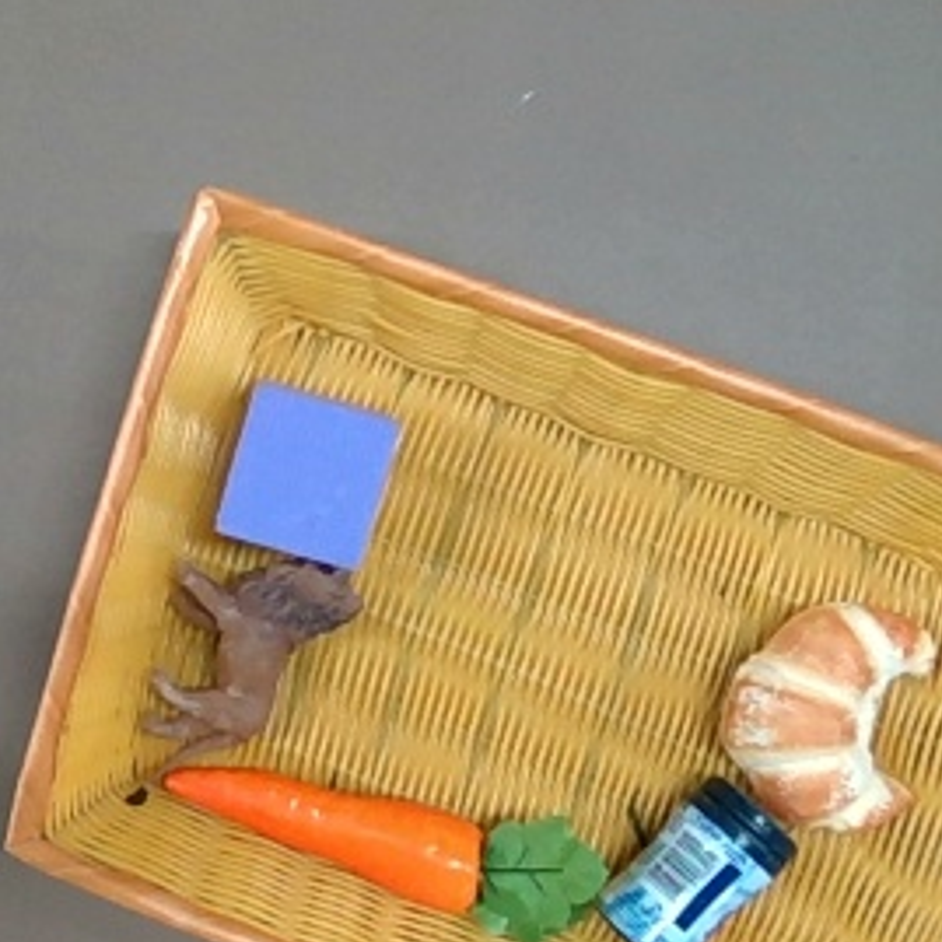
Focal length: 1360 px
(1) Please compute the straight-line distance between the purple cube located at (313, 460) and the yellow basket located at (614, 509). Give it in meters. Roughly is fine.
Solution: 0.14 m
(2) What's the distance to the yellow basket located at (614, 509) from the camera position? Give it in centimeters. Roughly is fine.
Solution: 58 cm
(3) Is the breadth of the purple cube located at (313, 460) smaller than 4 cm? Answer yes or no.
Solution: No
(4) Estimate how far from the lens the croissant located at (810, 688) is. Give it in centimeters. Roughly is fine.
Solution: 55 cm
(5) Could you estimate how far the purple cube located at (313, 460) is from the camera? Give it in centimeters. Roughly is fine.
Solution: 52 cm
